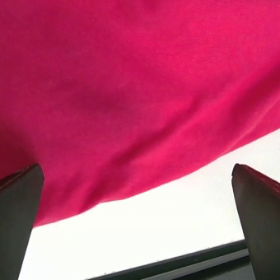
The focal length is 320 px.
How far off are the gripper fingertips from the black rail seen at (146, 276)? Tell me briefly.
It's 5.5 inches.

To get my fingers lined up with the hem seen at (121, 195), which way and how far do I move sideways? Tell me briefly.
From here, 0.3 inches to the left.

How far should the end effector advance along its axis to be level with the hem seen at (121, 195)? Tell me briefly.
0.4 inches.

